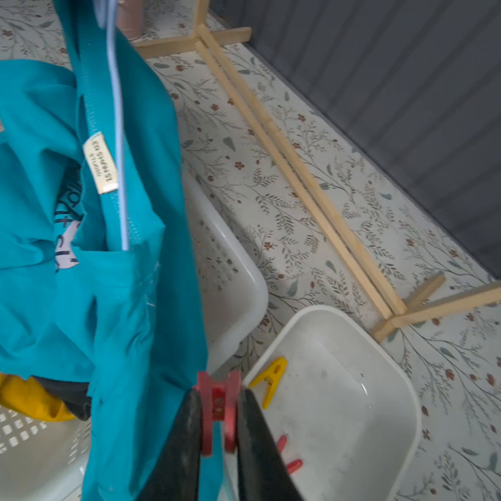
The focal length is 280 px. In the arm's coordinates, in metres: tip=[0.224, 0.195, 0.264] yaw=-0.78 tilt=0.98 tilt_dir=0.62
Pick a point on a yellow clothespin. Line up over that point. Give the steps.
Yellow clothespin: pixel (272, 374)
Spot straight below the gripper: (222, 406)
Error right in the image ≈ 0.116 m
Error up in the image ≈ 0.032 m
Image right, in the arm's axes = (cos(yaw), sin(yaw)) = (cos(-0.78), sin(-0.78)) = (0.711, -0.703)
Image up, in the arm's axes = (-sin(yaw), cos(yaw)) = (0.703, 0.711)
Move = error right × image right + error up × image up = 0.116 × (0.711, -0.703) + 0.032 × (0.703, 0.711) = (0.105, -0.059) m
Target = tip + move = (0.224, 0.195) + (0.105, -0.059) = (0.329, 0.136) m
Distance to move = √(0.105² + (-0.059)²) = 0.120 m
Already lined up (within 0.02 m)? 0.120 ≥ 0.02, so no
